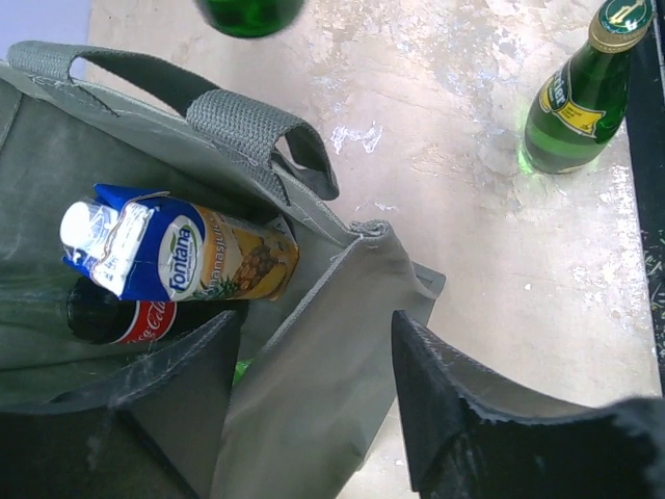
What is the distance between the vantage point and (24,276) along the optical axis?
0.879 ft

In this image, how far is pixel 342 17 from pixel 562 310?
41.6cm

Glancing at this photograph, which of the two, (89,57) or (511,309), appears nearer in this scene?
(89,57)

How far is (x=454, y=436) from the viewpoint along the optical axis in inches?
2.89

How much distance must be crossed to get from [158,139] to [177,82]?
0.05 metres

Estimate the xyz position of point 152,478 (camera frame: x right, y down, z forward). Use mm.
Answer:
(-35, 43, 76)

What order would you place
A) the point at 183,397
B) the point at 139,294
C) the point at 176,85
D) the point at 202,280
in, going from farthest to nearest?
1. the point at 202,280
2. the point at 139,294
3. the point at 176,85
4. the point at 183,397

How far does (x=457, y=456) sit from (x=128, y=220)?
23.8cm

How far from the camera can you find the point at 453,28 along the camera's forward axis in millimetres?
445

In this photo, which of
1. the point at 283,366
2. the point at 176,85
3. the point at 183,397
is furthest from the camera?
the point at 176,85

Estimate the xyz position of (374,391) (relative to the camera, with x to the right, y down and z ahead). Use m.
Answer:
(0.033, 0.122, 0.357)

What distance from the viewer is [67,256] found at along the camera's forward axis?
0.26m

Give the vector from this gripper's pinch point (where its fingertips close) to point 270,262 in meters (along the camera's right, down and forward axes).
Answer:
(-0.058, -0.016, 0.249)

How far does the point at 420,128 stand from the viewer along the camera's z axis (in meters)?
0.44

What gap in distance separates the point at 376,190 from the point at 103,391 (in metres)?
0.39

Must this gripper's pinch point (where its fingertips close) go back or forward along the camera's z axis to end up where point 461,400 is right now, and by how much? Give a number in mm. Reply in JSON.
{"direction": "back", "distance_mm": 77}

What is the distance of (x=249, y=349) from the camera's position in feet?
1.52

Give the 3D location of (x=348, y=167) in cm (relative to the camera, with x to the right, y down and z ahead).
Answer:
(1.2, -9.7, 46.1)

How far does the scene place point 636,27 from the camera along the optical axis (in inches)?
8.51

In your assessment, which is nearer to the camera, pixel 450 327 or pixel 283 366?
pixel 283 366

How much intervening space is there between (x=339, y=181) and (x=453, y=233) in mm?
140

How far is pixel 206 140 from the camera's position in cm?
18.5

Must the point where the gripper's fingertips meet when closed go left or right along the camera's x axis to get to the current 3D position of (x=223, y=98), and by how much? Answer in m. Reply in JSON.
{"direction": "left", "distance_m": 0.035}

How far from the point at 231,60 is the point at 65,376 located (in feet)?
1.40

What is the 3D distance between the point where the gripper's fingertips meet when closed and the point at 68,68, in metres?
0.16

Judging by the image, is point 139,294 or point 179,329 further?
point 179,329

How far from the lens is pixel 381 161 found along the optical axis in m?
0.45
